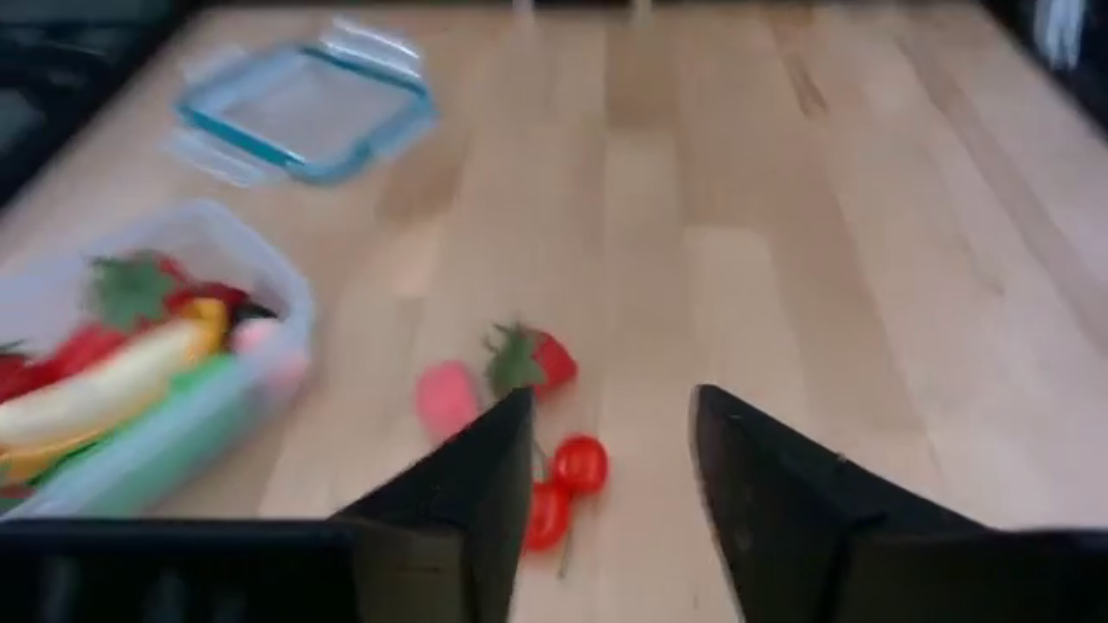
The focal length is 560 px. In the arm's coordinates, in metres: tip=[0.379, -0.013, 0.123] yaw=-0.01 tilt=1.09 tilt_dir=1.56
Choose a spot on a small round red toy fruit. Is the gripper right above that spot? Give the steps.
Small round red toy fruit: pixel (579, 466)
Where the gripper would land: (591, 603)
Gap right in the image ≈ -0.003 m
Gap up in the image ≈ 0.044 m
Image right, in the arm's axes = (cos(yaw), sin(yaw)) = (cos(-0.01), sin(-0.01)) = (1.000, -0.010)
Image up, in the arm's axes = (-sin(yaw), cos(yaw)) = (0.010, 1.000)
Move = gap right × image right + gap up × image up = -0.003 × (1.000, -0.010) + 0.044 × (0.010, 1.000) = (-0.003, 0.044) m
Target = tip + move = (0.379, -0.013) + (-0.003, 0.044) = (0.376, 0.031) m
Distance to move = √((-0.003)² + 0.044²) = 0.044 m
Lined up (within 0.02 m)? 0.044 ≥ 0.02, so no
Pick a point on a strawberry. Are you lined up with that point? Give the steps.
Strawberry: pixel (532, 362)
Where the gripper would land: (591, 603)
Gap right in the image ≈ -0.023 m
Gap up in the image ≈ 0.089 m
Image right, in the arm's axes = (cos(yaw), sin(yaw)) = (cos(-0.01), sin(-0.01)) = (1.000, -0.010)
Image up, in the arm's axes = (-sin(yaw), cos(yaw)) = (0.010, 1.000)
Move = gap right × image right + gap up × image up = -0.023 × (1.000, -0.010) + 0.089 × (0.010, 1.000) = (-0.022, 0.089) m
Target = tip + move = (0.379, -0.013) + (-0.022, 0.089) = (0.357, 0.076) m
Distance to move = √((-0.022)² + 0.089²) = 0.092 m
Lined up (within 0.02 m)? 0.092 ≥ 0.02, so no
